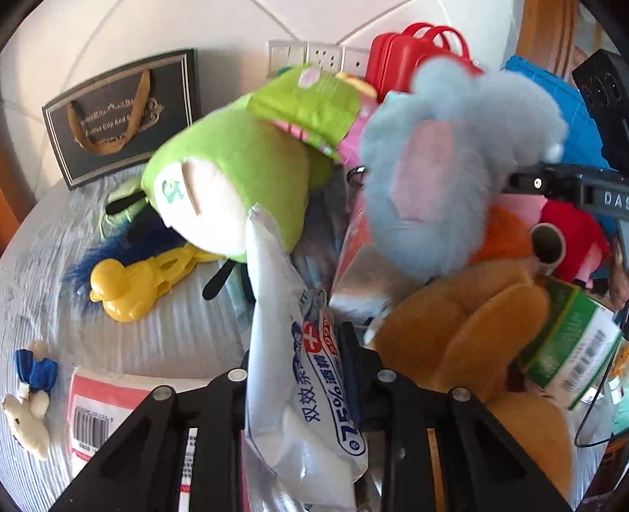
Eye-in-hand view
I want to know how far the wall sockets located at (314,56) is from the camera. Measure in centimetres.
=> 40.3
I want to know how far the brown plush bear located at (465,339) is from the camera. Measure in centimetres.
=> 8.0
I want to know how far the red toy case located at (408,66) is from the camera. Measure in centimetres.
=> 35.0
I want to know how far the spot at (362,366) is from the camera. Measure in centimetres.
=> 8.7
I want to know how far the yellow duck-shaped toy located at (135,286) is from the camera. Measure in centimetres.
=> 16.0
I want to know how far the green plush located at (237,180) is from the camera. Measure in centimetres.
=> 13.0
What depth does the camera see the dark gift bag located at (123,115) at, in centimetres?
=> 25.0
